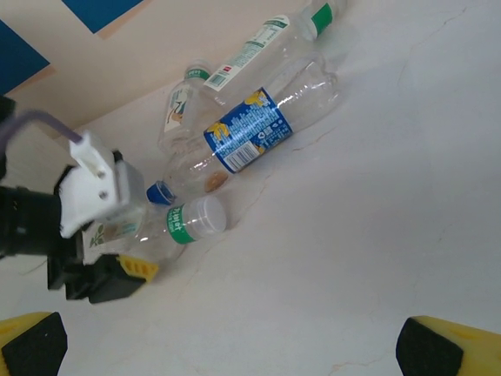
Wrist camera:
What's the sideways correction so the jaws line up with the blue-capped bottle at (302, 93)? Right by 71mm
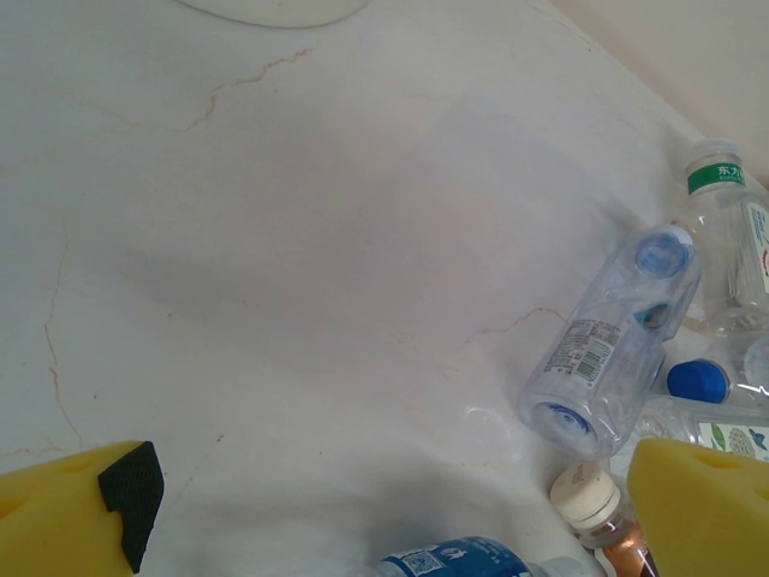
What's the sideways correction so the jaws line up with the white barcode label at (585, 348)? Right by 100mm
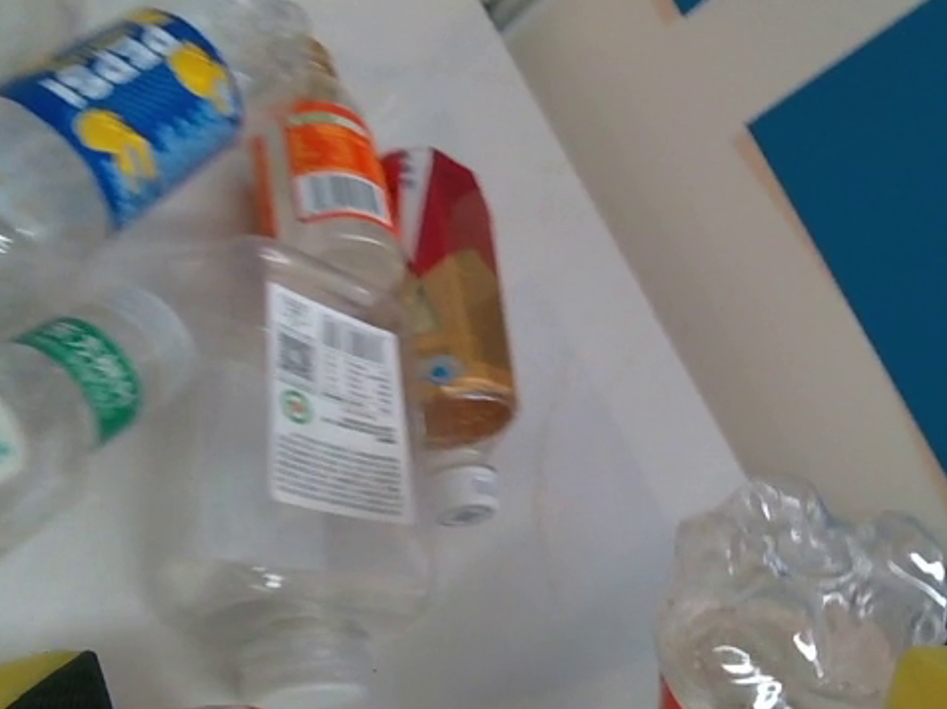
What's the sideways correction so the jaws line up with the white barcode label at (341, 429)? Left by 52mm
